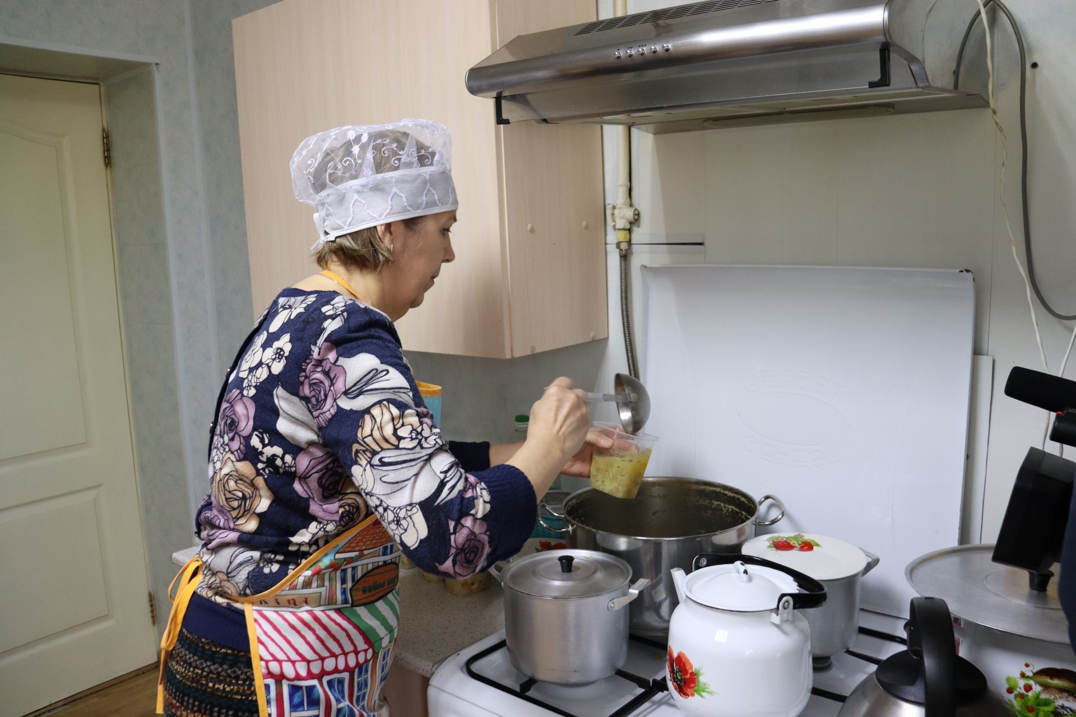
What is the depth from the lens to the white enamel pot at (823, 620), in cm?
117.9
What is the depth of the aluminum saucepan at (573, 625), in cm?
114.3
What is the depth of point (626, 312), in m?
1.65
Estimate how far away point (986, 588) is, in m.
1.02
